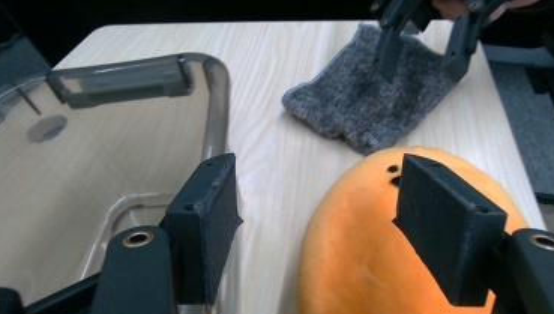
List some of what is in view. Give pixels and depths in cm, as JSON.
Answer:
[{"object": "container wall", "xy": [219, 95], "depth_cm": 18.9}, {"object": "plush toy", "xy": [370, 275], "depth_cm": 14.8}]

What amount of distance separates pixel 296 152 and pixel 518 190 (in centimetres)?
19.6

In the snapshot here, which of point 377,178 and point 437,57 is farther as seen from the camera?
point 437,57

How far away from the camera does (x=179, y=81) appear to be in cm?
23.2

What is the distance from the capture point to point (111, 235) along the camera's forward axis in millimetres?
291

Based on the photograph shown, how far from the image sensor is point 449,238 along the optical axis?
0.251 ft

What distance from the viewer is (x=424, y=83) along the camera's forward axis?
31.9 cm

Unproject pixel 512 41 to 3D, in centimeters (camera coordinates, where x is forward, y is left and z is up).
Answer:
(113.4, -85.2, 41.8)

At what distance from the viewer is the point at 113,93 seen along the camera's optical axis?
241mm

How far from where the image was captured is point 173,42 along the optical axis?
19.73 inches

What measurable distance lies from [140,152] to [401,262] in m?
0.228

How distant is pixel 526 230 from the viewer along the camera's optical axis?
0.066 meters

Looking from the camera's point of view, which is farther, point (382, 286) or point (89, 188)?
point (89, 188)

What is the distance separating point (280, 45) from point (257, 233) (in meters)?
0.286

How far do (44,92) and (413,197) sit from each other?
25.4 cm

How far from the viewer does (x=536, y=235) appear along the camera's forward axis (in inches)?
2.54

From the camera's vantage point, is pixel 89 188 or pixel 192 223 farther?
pixel 89 188

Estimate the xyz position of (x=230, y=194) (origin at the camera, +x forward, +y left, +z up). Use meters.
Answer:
(0.095, 0.013, -0.011)
